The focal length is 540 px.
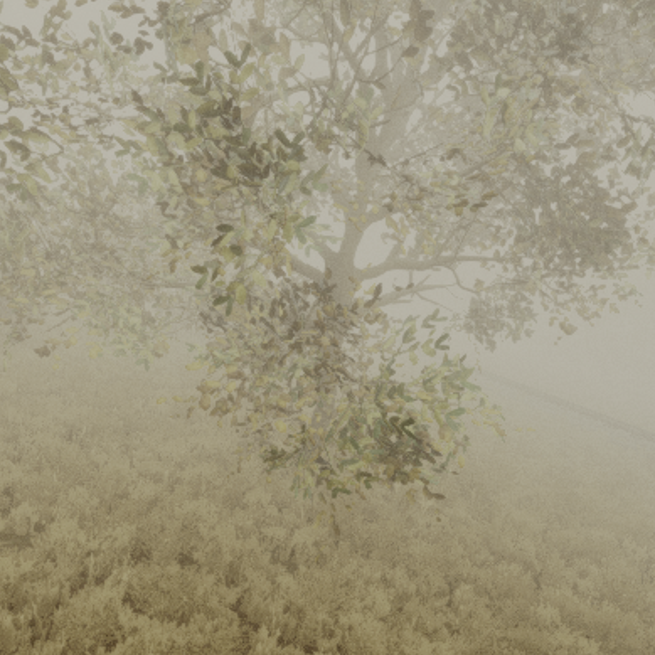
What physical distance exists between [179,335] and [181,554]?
14132mm

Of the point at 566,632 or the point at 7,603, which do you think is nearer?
the point at 7,603

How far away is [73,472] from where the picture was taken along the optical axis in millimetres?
8071

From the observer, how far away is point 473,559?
8937 mm

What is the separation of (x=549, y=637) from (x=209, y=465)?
208 inches

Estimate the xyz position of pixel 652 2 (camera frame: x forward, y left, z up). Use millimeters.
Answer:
(5963, -3400, 3405)

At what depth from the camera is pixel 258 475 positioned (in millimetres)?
9471

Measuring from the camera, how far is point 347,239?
10693 millimetres

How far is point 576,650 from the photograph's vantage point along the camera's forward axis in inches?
280

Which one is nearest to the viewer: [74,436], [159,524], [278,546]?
[159,524]

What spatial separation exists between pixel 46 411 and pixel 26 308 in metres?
2.49

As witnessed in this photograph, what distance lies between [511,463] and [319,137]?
10.6 metres

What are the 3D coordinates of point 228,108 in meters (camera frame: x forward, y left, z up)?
(4.34, 0.81, 1.74)

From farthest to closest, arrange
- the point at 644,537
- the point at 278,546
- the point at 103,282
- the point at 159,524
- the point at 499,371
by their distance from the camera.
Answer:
the point at 499,371 > the point at 103,282 > the point at 644,537 > the point at 278,546 > the point at 159,524

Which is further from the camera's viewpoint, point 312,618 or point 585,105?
point 585,105

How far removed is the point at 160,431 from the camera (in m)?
10.2

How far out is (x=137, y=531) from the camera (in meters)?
6.56

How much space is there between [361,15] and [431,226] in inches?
157

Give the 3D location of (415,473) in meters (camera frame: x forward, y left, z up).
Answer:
(6.37, -1.02, -1.74)

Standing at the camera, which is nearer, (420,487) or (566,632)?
(566,632)

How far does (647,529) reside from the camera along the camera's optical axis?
11.8m

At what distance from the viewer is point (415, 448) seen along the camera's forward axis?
730 centimetres
